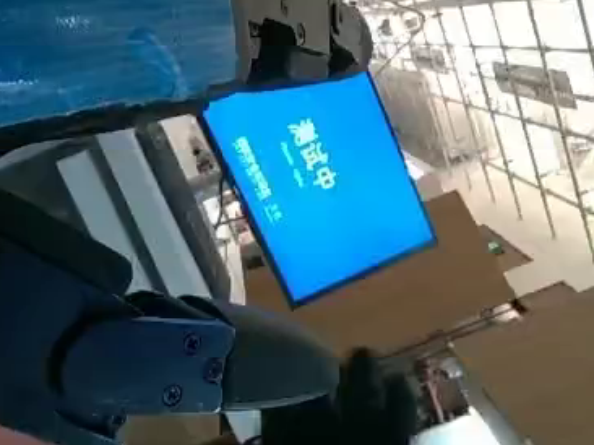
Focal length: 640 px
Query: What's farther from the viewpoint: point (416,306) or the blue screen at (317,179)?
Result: point (416,306)
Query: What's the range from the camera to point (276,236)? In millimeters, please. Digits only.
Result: 1298
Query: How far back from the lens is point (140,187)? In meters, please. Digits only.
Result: 1.037
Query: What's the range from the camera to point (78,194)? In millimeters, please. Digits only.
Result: 1019
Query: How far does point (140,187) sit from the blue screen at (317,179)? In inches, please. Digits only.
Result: 15.6
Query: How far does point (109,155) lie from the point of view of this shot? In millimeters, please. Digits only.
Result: 1007
